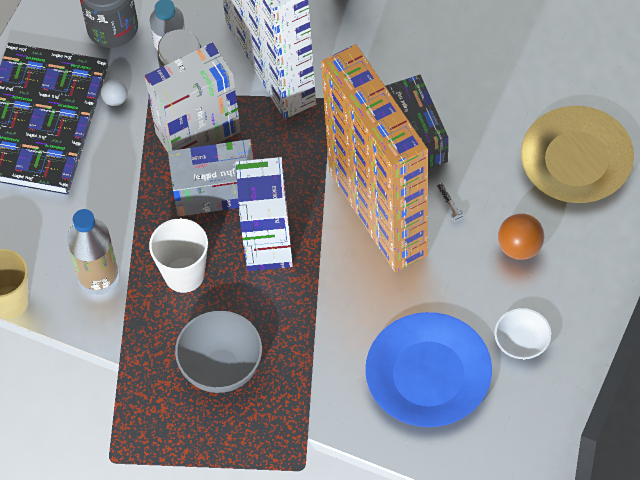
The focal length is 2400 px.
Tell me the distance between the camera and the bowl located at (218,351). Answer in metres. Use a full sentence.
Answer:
The distance from the camera to the bowl located at (218,351) is 3.41m.
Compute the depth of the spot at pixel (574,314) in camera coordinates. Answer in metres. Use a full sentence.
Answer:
The spot at pixel (574,314) lies at roughly 3.42m from the camera.
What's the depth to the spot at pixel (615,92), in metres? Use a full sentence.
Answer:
The distance between the lens and the spot at pixel (615,92) is 3.59m.
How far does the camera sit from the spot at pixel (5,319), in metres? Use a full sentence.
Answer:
In camera coordinates, the spot at pixel (5,319) has a depth of 3.45m.
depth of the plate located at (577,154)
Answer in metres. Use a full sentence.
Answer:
In camera coordinates, the plate located at (577,154) has a depth of 3.54m.
